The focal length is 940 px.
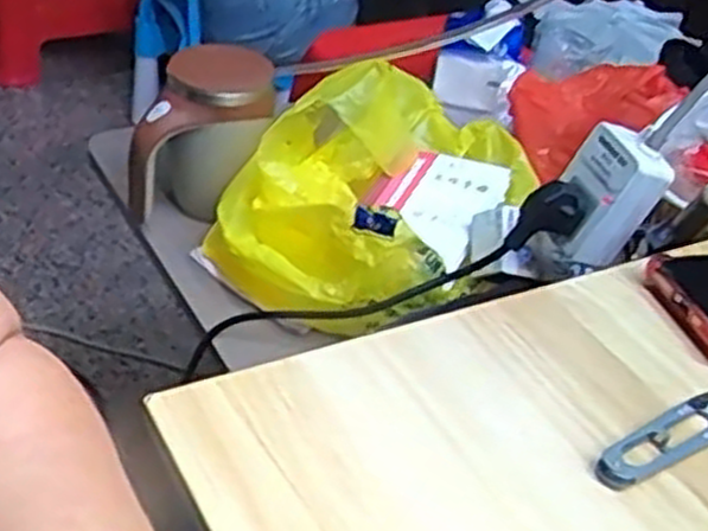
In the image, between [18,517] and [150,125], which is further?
[150,125]

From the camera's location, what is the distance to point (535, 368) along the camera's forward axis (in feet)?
1.512

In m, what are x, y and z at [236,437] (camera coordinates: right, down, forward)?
(-0.050, 0.074, 0.401)

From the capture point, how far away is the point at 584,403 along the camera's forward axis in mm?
445

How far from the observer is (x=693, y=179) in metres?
0.686

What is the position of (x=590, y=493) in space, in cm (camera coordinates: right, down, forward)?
(10.1, 9.7, 40.4)

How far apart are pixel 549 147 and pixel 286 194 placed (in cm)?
25.7

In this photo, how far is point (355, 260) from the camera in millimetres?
665

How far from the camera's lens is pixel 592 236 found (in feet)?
2.131

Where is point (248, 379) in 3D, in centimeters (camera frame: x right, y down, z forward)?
(-4.8, 5.2, 43.0)

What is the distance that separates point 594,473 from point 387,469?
3.58 inches

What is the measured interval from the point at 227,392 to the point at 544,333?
0.167 meters

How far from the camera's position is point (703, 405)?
0.451m

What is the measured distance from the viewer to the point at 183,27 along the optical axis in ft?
5.597

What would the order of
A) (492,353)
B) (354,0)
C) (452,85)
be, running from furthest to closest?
(354,0) > (452,85) > (492,353)

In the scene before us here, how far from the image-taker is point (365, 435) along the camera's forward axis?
1.348 feet

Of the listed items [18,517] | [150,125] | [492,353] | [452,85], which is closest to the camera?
[18,517]

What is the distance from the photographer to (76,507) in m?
0.225

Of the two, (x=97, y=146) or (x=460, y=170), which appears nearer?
(x=460, y=170)

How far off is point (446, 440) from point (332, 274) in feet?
0.902

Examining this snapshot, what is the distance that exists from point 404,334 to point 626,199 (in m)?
0.235

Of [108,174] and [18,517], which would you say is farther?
[108,174]

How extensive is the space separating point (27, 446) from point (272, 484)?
5.94 inches
